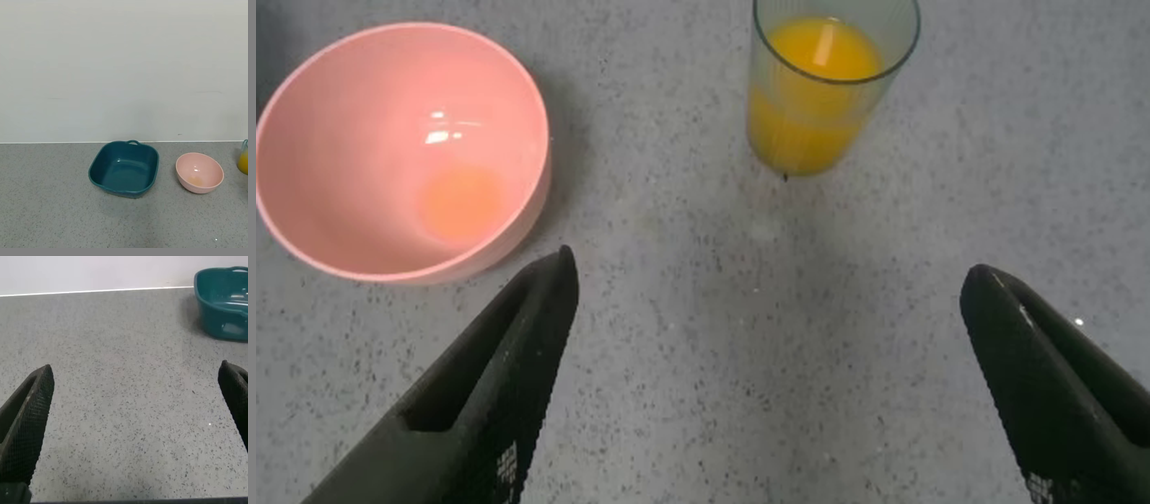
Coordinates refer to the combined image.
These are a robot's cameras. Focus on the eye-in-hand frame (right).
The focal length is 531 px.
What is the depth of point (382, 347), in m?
0.313
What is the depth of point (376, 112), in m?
0.308
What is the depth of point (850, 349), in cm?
32.5
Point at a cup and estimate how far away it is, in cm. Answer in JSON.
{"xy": [832, 82], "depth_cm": 25.2}
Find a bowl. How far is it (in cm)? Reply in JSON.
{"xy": [400, 148], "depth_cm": 32.1}
